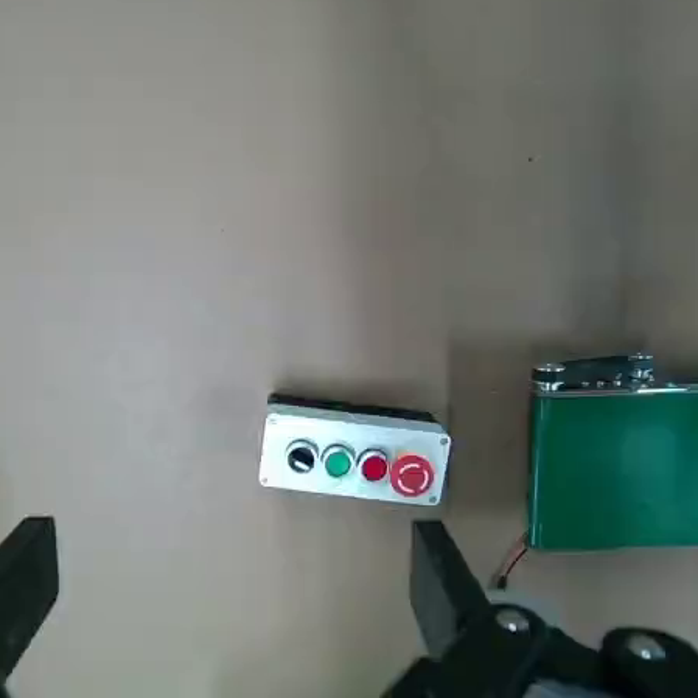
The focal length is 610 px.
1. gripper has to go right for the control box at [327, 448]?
yes
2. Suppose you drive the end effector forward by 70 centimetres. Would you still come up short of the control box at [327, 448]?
no
